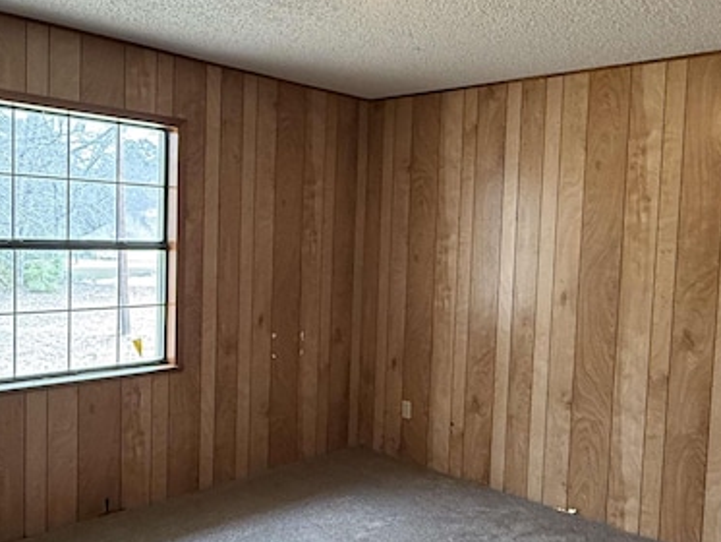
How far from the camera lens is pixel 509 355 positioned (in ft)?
12.6

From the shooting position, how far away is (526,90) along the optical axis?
3.74m

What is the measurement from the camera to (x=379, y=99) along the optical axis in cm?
446

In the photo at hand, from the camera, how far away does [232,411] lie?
3.88 meters

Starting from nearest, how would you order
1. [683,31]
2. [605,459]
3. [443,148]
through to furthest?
[683,31] < [605,459] < [443,148]

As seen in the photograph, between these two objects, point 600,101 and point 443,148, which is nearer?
point 600,101

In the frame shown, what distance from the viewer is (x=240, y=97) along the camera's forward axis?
3808 mm

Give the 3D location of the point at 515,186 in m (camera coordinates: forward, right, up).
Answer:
(3.80, 0.87, 0.47)

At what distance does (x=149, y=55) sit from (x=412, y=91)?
63.1 inches

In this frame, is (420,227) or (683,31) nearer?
(683,31)

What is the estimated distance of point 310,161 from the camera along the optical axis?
420 cm

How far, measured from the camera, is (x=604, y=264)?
136 inches

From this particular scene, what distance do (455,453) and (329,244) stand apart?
153 centimetres

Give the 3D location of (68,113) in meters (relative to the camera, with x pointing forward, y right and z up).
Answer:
(3.17, -1.37, 0.74)

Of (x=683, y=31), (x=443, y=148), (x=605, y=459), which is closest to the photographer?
(x=683, y=31)

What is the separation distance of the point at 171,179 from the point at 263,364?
122cm

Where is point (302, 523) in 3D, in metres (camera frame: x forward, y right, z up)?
(3.31, -0.29, -1.25)

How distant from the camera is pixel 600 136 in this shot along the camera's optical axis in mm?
3464

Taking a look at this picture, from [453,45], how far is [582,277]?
137 centimetres

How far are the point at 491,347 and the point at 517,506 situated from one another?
882 millimetres

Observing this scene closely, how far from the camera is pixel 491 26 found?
2.82 meters

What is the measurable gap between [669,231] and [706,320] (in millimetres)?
453
